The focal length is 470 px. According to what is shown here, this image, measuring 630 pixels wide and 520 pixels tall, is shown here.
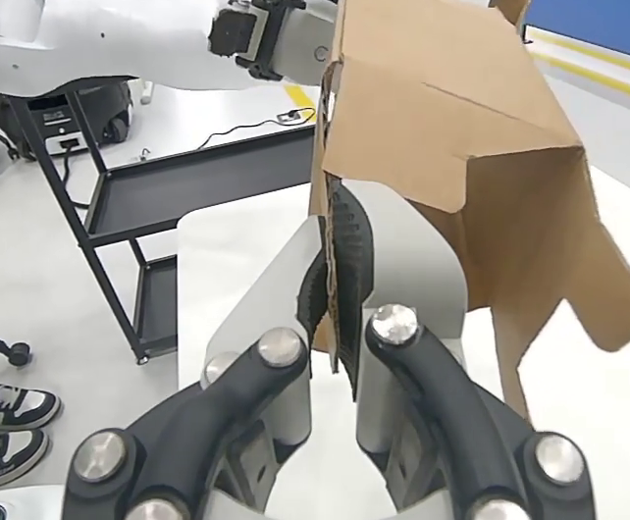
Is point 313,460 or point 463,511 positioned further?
point 313,460

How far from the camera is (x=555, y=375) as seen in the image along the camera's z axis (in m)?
0.41

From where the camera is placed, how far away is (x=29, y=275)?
1.48m

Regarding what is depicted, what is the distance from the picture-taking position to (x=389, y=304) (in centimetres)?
9.4

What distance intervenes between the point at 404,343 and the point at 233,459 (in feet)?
0.10

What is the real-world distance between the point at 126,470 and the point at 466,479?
0.05 metres

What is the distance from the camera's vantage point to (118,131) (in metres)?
2.06

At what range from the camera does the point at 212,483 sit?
7.2 centimetres

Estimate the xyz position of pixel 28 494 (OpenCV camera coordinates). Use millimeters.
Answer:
(-356, 291, 652)

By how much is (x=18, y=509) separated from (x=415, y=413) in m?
0.73

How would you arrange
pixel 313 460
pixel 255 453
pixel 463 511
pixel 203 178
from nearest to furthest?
pixel 463 511
pixel 255 453
pixel 313 460
pixel 203 178

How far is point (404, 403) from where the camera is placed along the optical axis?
0.270 feet

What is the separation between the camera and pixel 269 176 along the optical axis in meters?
1.10

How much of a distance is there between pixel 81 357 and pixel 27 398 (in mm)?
177

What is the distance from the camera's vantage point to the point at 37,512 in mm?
634

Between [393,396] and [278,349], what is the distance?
0.070 feet

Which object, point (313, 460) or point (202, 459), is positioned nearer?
point (202, 459)

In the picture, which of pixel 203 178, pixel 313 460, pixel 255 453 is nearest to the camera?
pixel 255 453

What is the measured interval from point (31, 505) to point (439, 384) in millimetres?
726

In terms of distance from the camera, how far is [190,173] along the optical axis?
3.816ft

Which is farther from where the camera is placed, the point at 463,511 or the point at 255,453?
the point at 255,453

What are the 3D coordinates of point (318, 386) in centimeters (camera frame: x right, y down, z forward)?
(0.2, 11.2, 44.3)

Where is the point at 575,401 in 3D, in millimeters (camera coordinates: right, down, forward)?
(211, 118, 390)
